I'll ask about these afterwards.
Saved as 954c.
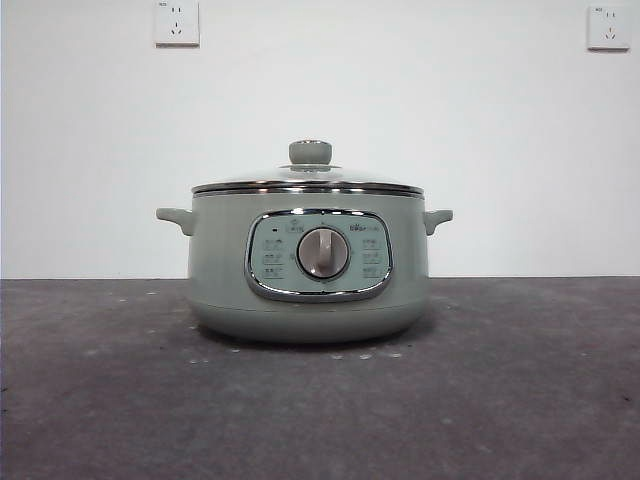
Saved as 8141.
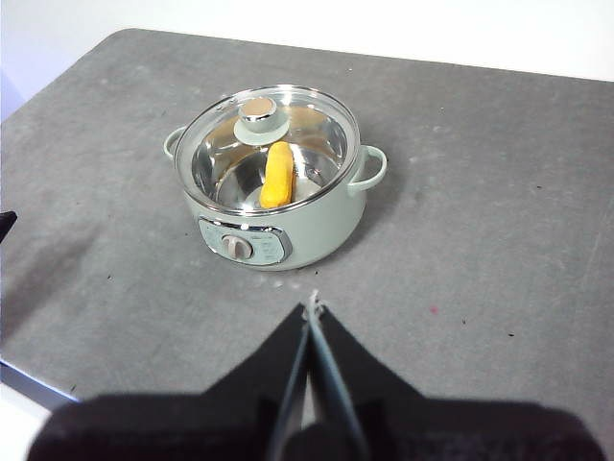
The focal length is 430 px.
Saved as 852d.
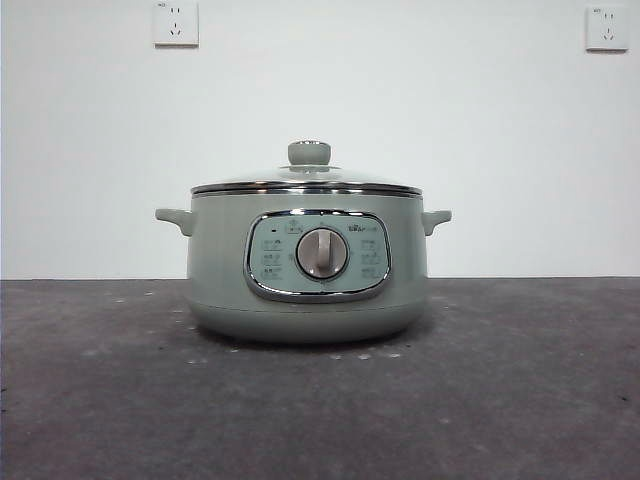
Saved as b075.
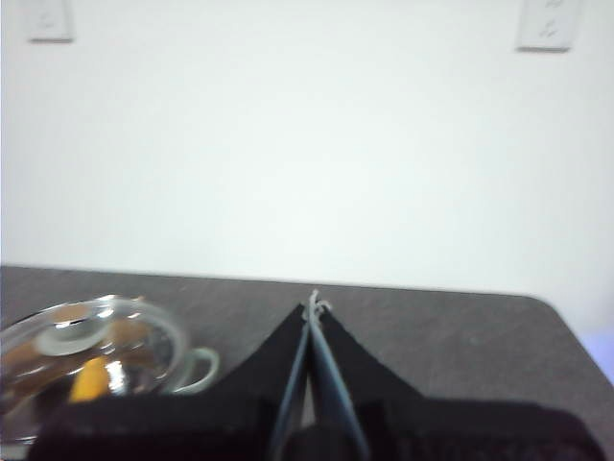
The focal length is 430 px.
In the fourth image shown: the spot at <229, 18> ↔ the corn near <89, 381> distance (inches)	23.1
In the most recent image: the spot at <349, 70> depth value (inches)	29.3
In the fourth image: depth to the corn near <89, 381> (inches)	20.4
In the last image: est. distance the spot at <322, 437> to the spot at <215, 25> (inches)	30.4
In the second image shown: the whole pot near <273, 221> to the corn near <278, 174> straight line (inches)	4.7
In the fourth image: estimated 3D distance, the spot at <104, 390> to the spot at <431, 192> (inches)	24.2
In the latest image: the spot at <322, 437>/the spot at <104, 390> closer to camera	spot at <322, 437>
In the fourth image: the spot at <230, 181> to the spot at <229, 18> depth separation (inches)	4.5
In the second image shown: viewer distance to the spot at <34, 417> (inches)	20.1
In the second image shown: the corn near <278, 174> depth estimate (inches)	23.4
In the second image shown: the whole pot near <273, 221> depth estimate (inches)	19.5
